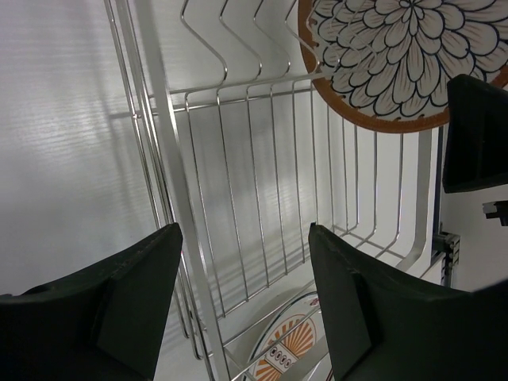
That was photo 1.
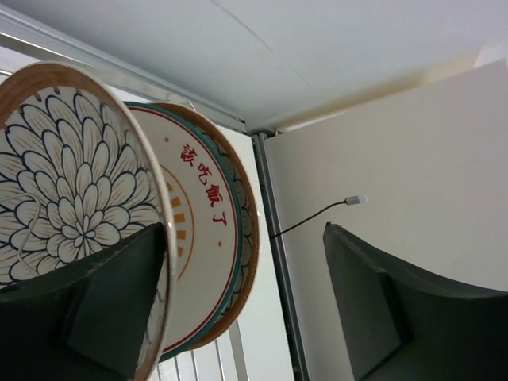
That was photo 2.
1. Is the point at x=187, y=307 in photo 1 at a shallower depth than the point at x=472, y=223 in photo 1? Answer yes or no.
Yes.
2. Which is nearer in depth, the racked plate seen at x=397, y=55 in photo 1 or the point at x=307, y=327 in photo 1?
racked plate seen at x=397, y=55 in photo 1
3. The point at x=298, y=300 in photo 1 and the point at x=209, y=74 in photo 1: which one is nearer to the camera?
point at x=209, y=74 in photo 1
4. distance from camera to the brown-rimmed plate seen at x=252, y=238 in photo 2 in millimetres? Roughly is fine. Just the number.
212
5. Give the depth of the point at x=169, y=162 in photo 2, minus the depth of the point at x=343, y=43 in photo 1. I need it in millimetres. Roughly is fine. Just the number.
-54
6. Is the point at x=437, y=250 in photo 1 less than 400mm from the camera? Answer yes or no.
No.
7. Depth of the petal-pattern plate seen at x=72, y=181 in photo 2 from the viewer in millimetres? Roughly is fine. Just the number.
185
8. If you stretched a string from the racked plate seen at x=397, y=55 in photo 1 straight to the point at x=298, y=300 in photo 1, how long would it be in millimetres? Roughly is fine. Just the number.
304
